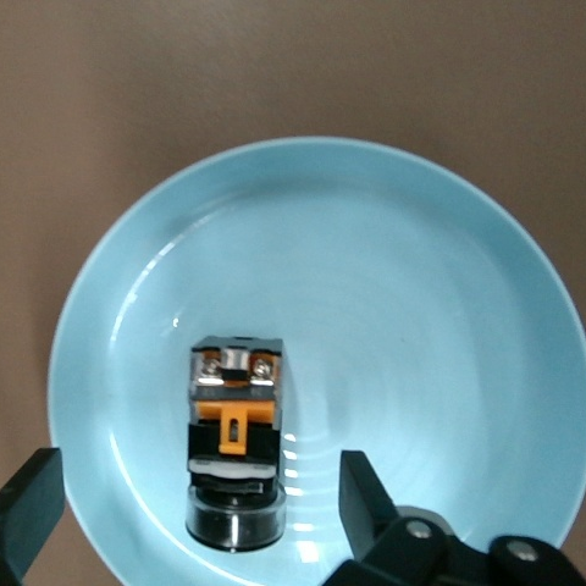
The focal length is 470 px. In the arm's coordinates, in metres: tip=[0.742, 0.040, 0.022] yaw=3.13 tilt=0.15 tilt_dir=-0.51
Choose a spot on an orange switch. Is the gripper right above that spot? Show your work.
Orange switch: at (235, 441)
Going straight down, the gripper lands at: (202, 477)
Offset right in the picture: about 0.013 m
Offset up in the picture: about 0.015 m
Picture right, in the arm's axes = (cos(yaw), sin(yaw)) = (cos(3.13), sin(3.13)) = (-1.000, 0.012)
Picture up, in the arm's axes = (-sin(yaw), cos(yaw)) = (-0.012, -1.000)
Move = offset right * picture right + offset up * picture up = 0.013 * (-1.000, 0.012) + 0.015 * (-0.012, -1.000) = (-0.013, -0.015) m
Target = tip + move = (0.742, 0.040) + (-0.013, -0.015) = (0.729, 0.025) m
Distance to move = sqrt((-0.013)^2 + (-0.015)^2) = 0.01985 m
Lined up (within 0.02 m)? 0.01985 < 0.02, so yes
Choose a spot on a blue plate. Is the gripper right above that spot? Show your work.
Blue plate: at (425, 304)
Going straight down, the gripper lands at: (202, 477)
Offset right in the picture: about 0.080 m
Offset up in the picture: about 0.058 m
Picture right, in the arm's axes = (cos(yaw), sin(yaw)) = (cos(3.13), sin(3.13)) = (-1.000, 0.012)
Picture up, in the arm's axes = (-sin(yaw), cos(yaw)) = (-0.012, -1.000)
Move = offset right * picture right + offset up * picture up = 0.080 * (-1.000, 0.012) + 0.058 * (-0.012, -1.000) = (-0.081, -0.057) m
Target = tip + move = (0.742, 0.040) + (-0.081, -0.057) = (0.661, -0.017) m
Distance to move = sqrt((-0.081)^2 + (-0.057)^2) = 0.099 m
Lined up (within 0.02 m)? 0.099 >= 0.02, so no
